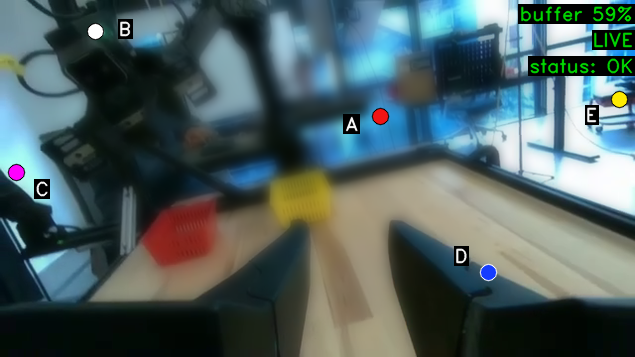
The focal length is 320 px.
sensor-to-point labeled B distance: 357 millimeters
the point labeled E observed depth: 3320 millimeters
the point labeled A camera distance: 3395 millimeters
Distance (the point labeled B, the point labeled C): 2578 millimeters
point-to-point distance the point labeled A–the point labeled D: 3438 millimeters
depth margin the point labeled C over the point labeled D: 2094 millimeters
